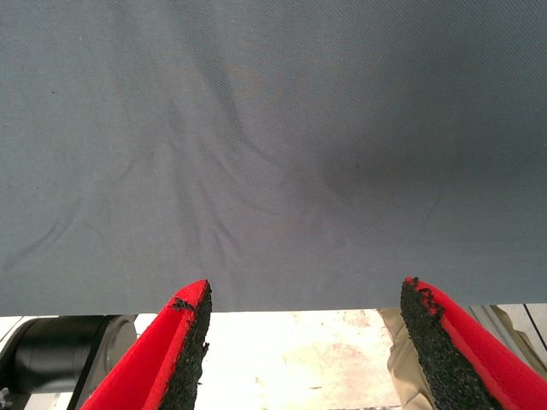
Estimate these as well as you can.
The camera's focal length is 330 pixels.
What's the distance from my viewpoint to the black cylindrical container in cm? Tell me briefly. I'd estimate 48.3 cm.
